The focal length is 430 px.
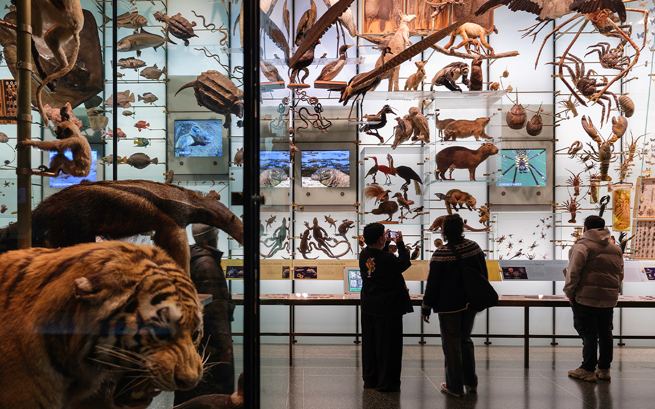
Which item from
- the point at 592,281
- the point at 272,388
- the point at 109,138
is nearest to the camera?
the point at 109,138

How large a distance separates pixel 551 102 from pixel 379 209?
3031 millimetres

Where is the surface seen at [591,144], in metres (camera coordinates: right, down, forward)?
(3.63, -0.83, 6.41)

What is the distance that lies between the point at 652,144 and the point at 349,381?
527 centimetres

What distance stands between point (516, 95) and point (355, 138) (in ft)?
7.99

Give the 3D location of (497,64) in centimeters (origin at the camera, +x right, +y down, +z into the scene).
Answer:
(244, -203, 660)

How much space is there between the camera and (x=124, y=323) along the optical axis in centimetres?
62

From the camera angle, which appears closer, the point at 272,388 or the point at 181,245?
the point at 181,245

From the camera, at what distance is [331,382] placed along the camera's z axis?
4.55 m

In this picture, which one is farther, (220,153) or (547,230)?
(547,230)

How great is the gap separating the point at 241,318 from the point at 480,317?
21.1 ft

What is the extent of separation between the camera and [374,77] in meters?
2.97

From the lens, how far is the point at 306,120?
571 centimetres

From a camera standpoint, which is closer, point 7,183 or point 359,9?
point 7,183

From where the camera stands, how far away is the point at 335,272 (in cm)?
578

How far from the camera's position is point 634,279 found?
19.8 feet

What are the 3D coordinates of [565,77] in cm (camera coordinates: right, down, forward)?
(345, -185, 673)

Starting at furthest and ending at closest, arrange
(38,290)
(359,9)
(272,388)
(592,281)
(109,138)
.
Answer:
(359,9) > (592,281) > (272,388) > (109,138) > (38,290)

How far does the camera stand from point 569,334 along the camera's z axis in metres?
6.61

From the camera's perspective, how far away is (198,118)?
0.84 m

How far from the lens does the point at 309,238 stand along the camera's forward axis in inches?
235

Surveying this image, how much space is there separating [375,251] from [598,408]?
2352 millimetres

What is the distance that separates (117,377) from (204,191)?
0.36 metres
